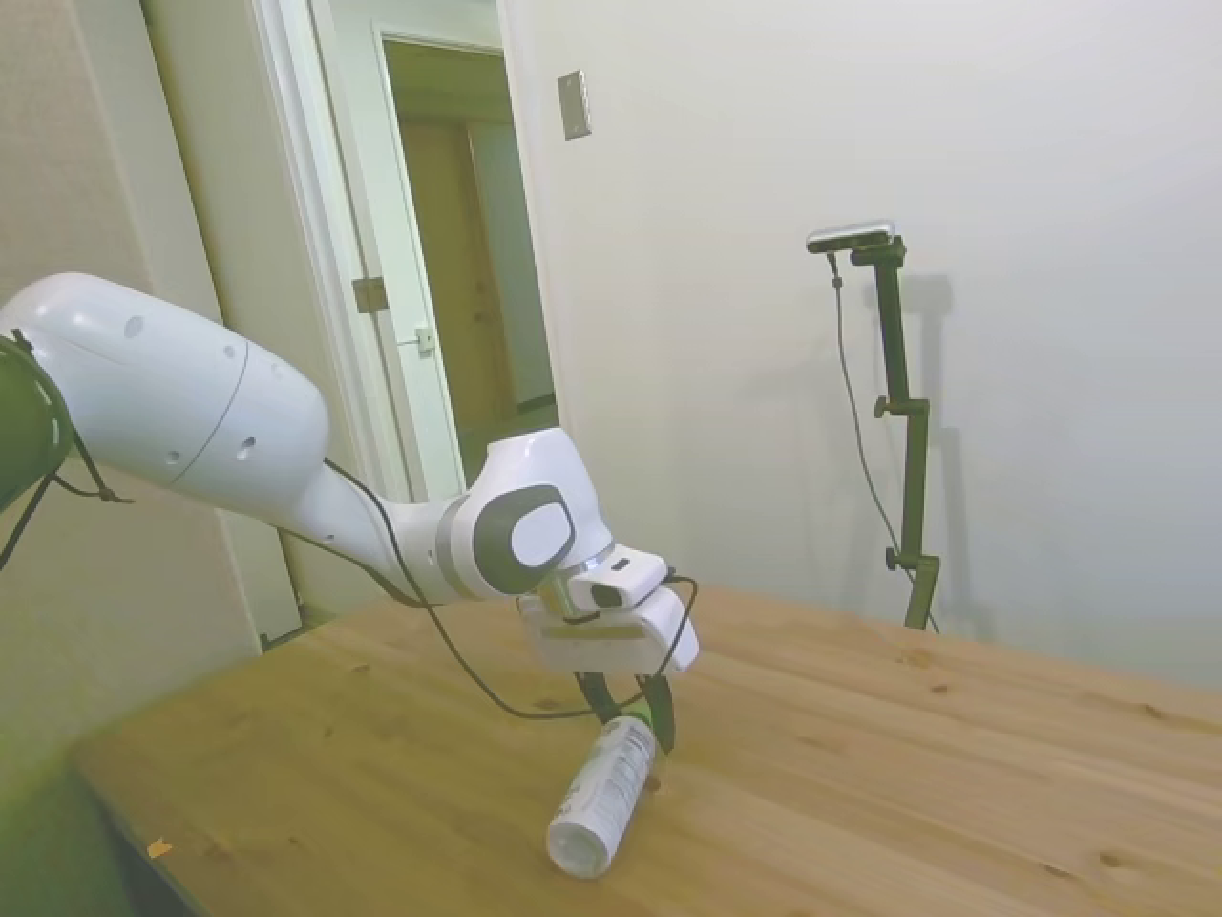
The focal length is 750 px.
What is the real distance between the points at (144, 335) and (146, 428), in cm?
5.3
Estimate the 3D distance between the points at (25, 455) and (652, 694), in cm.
53.4
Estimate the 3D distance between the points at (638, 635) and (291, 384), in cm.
37.6
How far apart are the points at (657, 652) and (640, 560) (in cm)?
8.4
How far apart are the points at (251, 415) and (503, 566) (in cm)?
22.8
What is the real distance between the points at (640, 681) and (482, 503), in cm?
24.7
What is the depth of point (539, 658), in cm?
79.6
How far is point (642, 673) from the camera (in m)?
0.718
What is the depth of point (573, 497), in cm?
68.7
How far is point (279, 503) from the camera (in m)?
0.509
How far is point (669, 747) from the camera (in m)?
0.734
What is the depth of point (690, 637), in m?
0.688
